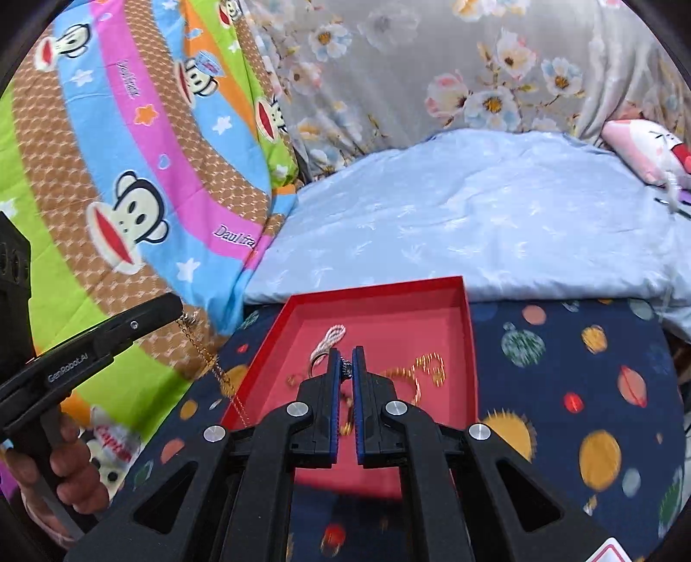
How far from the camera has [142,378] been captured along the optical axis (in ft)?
1.037

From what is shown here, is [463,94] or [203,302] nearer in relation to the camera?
[203,302]

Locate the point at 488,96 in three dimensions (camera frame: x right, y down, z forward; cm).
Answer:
(49.9, -68.7, 65.9)

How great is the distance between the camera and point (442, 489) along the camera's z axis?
0.046 m

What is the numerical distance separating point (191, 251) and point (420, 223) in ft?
1.562

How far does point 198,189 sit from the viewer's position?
56.7 cm

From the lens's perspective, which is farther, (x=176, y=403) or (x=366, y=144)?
(x=366, y=144)

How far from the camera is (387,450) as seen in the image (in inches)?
2.57

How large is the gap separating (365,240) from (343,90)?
0.754m

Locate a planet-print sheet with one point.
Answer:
[583, 388]

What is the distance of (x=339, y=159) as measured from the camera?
1.064m

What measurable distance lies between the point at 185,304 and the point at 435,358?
1.494 feet

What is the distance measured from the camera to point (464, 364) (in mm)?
258

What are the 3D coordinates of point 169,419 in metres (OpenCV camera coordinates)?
(-0.277, 0.201, 0.314)

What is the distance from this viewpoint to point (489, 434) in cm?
6.3

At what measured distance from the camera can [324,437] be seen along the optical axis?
0.071 metres

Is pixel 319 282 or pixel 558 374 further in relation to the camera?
pixel 319 282

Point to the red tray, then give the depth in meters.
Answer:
(470, 346), 0.221 meters

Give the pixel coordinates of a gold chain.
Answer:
(207, 355)

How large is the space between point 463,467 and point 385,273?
0.328 metres
